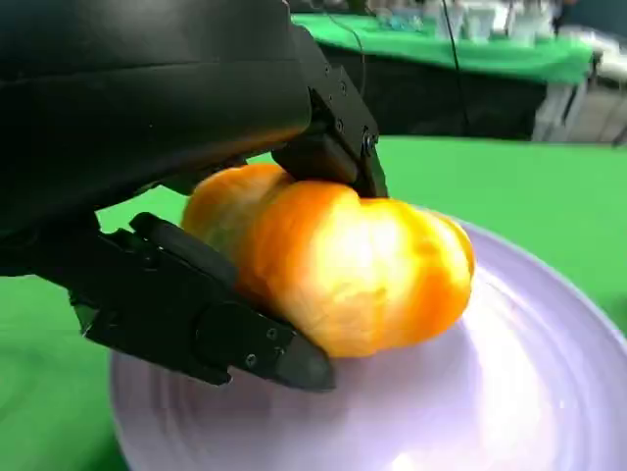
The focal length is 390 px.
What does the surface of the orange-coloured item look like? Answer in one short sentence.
It is rounded and bulging, with bright, pale patches on orange.

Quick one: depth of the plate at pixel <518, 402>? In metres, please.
about 0.148 meters

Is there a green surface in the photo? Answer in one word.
Yes

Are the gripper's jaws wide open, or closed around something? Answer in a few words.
Closed around something

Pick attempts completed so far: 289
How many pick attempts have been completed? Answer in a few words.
289 pick attempts

